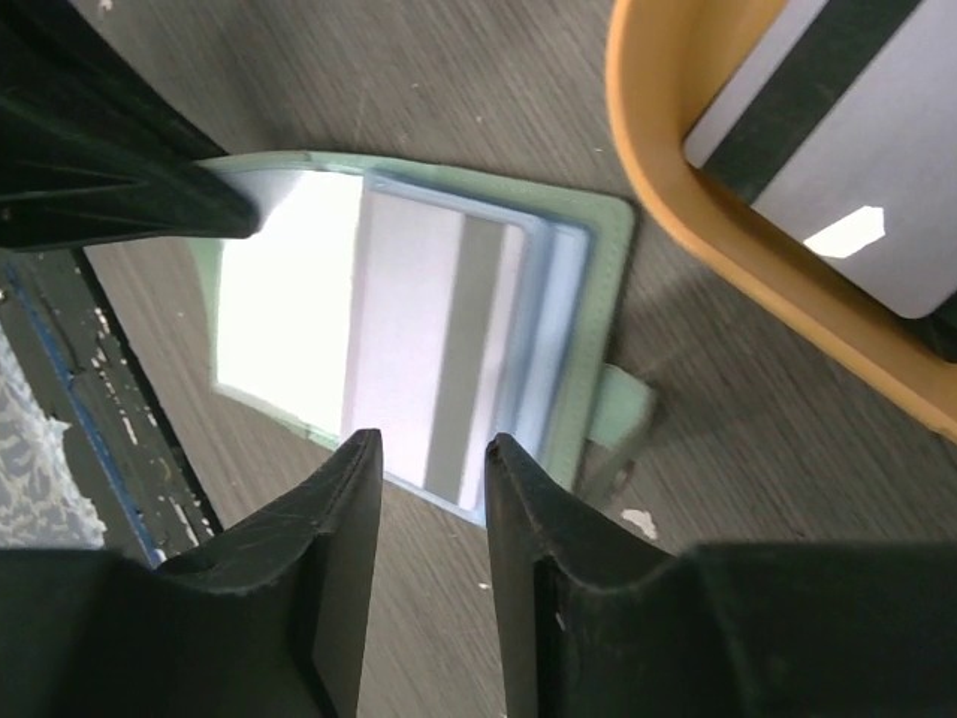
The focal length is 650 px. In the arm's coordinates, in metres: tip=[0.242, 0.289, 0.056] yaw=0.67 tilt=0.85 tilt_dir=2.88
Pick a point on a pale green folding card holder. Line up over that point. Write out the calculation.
Pale green folding card holder: at (601, 412)
Spot straight below the gripper: (515, 402)
Gap right in the picture: about 0.024 m
Gap up in the picture: about 0.000 m
Picture right, in the arm's axes = (cos(yaw), sin(yaw)) = (cos(0.67), sin(0.67)) = (0.784, 0.621)
Picture up, in the arm's axes = (-sin(yaw), cos(yaw)) = (-0.621, 0.784)
Move = gap right * picture right + gap up * picture up = 0.024 * (0.784, 0.621) + 0.000 * (-0.621, 0.784) = (0.019, 0.015) m
Goal = tip + move = (0.242, 0.289) + (0.019, 0.015) = (0.261, 0.304) m
Length of the move = sqrt(0.019^2 + 0.015^2) = 0.024 m
Lined up before the move (within 0.02 m)? 0.024 >= 0.02, so no
